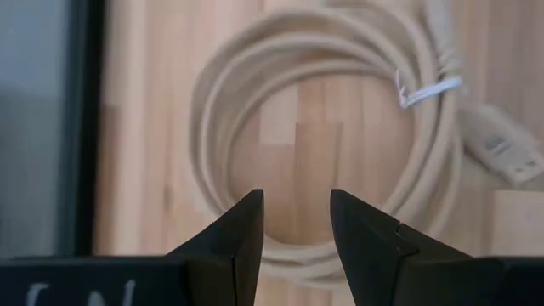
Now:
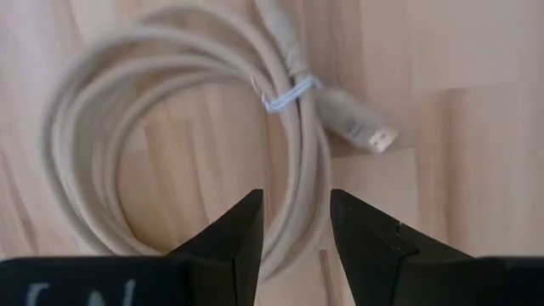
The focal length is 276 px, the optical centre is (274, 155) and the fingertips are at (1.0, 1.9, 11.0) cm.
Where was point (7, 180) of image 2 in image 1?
[165, 150]
